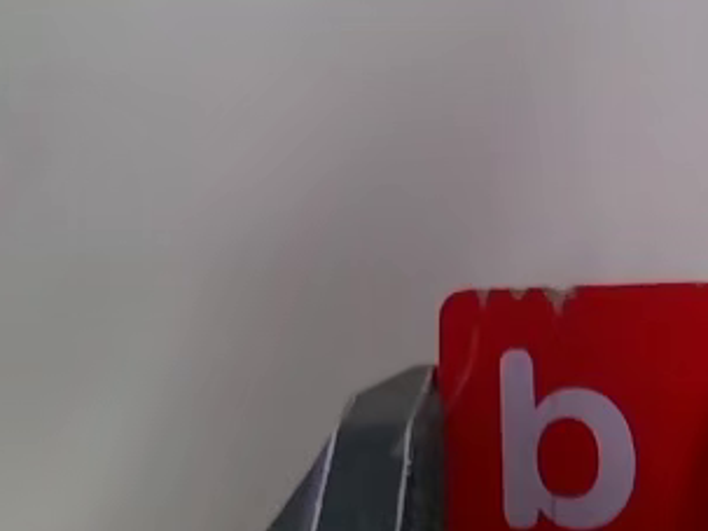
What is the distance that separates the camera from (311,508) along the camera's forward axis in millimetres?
72

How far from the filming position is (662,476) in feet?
0.29

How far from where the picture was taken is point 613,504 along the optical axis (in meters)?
0.09

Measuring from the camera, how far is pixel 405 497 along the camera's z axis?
72mm

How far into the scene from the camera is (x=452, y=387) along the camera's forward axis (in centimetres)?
9.5

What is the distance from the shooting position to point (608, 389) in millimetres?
91

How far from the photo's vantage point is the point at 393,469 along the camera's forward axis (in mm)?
75

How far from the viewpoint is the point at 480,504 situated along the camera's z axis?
0.09 meters
